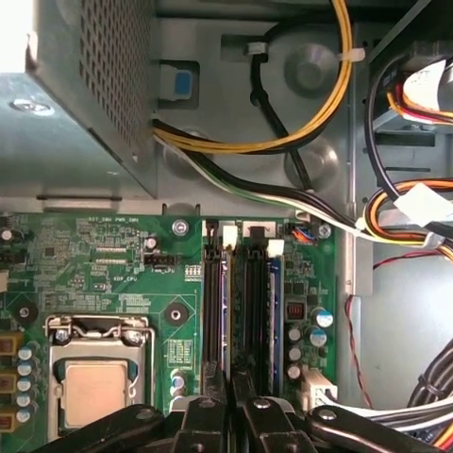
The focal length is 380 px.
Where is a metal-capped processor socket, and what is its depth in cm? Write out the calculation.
Location: (94, 384)
Edges: (63, 394), (125, 394)
Span in pixels = 125 − 63 = 62 px
Real span ≈ 3.0 cm
Depth = focal length × real span ÷ span in pixels = 380 × 3.0 ÷ 62 = 18.4 cm
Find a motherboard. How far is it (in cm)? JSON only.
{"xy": [48, 321], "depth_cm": 18.2}
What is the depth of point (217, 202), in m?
0.195
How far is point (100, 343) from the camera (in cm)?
18.1
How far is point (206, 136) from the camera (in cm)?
19.9
